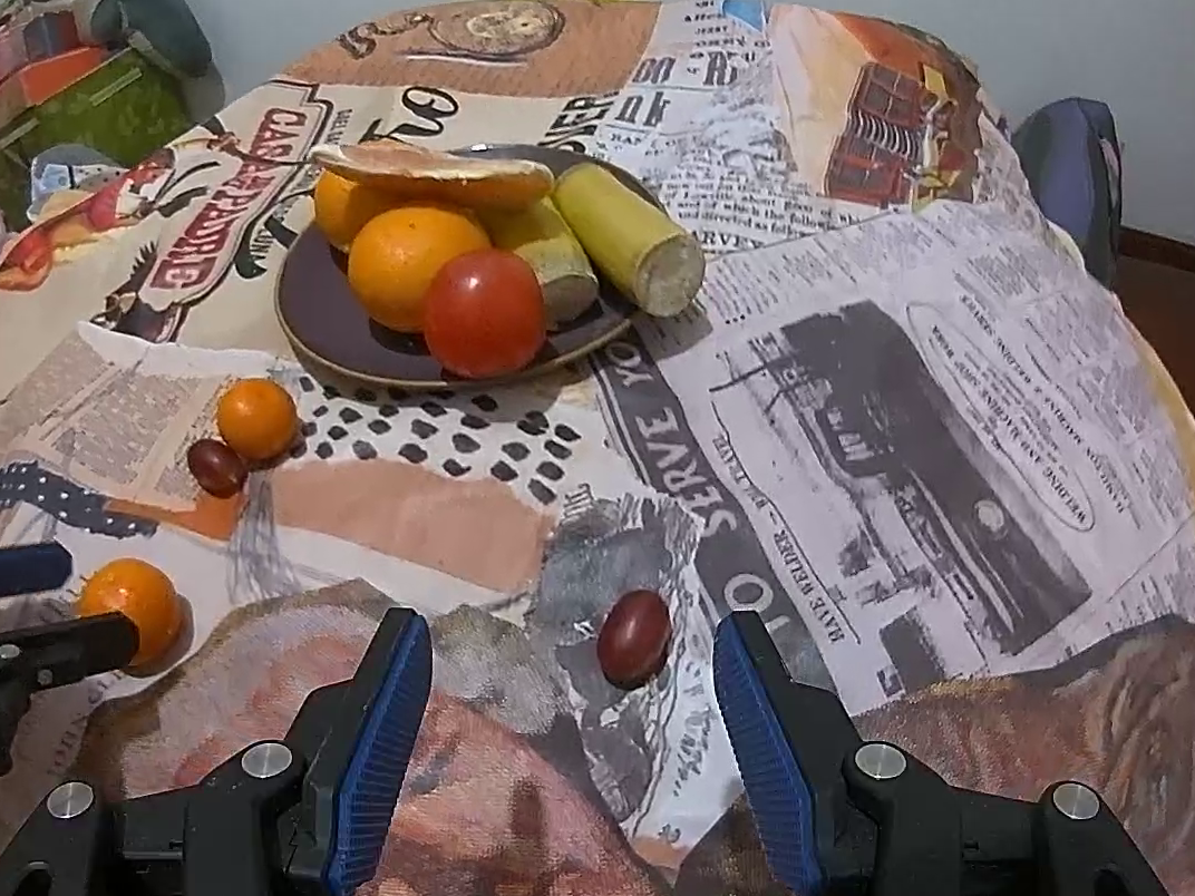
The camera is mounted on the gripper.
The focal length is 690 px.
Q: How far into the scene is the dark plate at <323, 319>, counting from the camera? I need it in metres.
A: 0.31 metres
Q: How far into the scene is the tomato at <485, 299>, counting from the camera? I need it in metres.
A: 0.24 metres
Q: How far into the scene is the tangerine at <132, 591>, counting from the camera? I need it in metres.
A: 0.19 metres
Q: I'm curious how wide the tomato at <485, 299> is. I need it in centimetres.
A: 4 centimetres
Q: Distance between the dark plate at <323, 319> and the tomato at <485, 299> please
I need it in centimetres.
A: 11 centimetres
